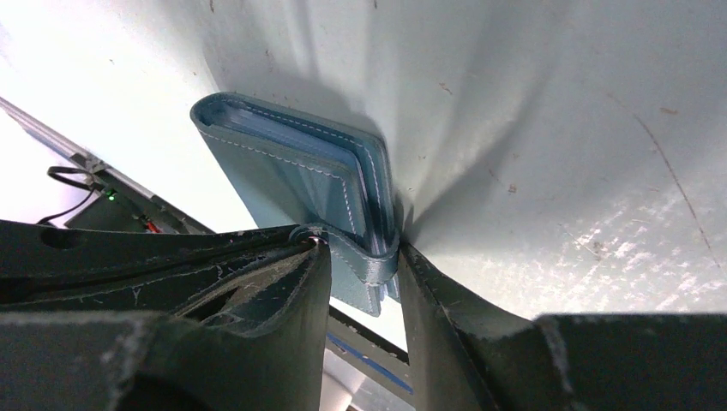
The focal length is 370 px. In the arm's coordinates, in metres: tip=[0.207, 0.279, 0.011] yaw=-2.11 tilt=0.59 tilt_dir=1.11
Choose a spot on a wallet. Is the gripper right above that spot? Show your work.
Wallet: at (303, 164)
Where the gripper would land: (365, 249)
Offset right in the picture ≈ -0.013 m
Offset up in the picture ≈ 0.051 m
Picture right, in the arm's axes = (cos(yaw), sin(yaw)) = (cos(-2.11), sin(-2.11)) = (-0.513, -0.858)
Picture up, in the arm's axes = (-sin(yaw), cos(yaw)) = (0.858, -0.513)
Move = offset right · picture right + offset up · picture up = -0.013 · (-0.513, -0.858) + 0.051 · (0.858, -0.513) = (0.050, -0.015) m
New position = tip + move = (0.207, 0.279) + (0.050, -0.015) = (0.257, 0.264) m
Length of the move = √(0.050² + (-0.015)²) = 0.052 m
Lined up (within 0.02 m)? 0.052 ≥ 0.02, so no
